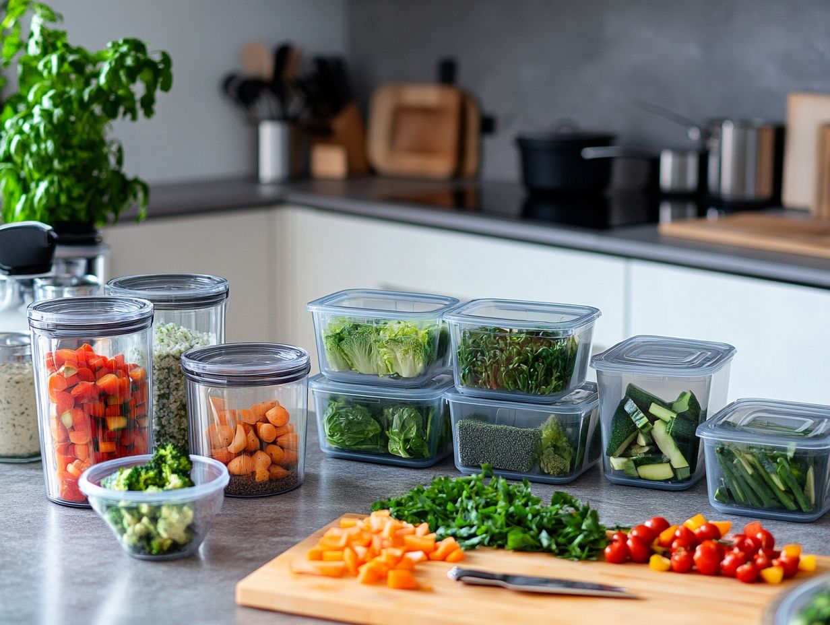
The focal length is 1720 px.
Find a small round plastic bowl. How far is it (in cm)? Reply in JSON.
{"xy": [157, 509], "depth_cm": 152.2}
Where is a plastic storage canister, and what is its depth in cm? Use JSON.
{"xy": [90, 385], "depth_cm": 162.4}
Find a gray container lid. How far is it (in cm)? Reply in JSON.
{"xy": [524, 314], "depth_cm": 176.7}
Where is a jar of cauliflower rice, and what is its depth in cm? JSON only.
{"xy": [176, 336], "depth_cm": 175.1}
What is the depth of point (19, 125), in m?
1.894
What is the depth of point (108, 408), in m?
1.637
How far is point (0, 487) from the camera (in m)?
1.729
